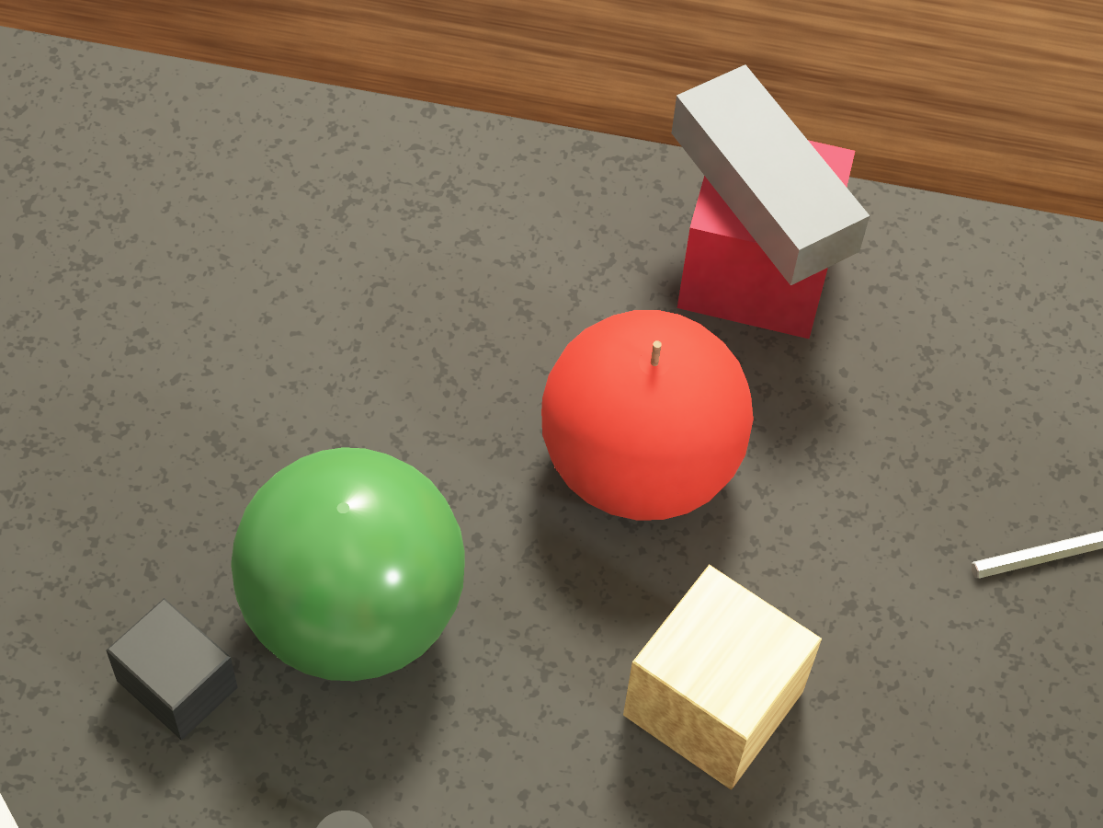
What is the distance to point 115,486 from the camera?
65.6 centimetres

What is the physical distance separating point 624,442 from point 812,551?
0.269 feet

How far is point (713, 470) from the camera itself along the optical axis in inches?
24.43

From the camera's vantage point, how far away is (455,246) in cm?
70.9

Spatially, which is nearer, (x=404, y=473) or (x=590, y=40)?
(x=404, y=473)

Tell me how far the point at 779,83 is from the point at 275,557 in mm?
441

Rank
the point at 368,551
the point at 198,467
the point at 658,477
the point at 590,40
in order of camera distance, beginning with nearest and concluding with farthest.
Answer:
the point at 368,551 → the point at 658,477 → the point at 198,467 → the point at 590,40

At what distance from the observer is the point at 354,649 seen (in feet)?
1.904

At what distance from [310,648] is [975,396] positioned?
0.803 ft

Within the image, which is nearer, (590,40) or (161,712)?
(161,712)

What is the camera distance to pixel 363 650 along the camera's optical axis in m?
0.582

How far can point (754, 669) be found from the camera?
588mm

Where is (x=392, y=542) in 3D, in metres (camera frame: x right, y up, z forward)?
(-0.045, -0.036, 0.576)

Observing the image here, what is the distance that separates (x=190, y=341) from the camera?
2.247 feet

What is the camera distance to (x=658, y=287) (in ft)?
2.308

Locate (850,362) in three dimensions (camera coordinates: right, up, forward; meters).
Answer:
(0.100, 0.017, 0.691)

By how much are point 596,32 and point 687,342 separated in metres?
0.341
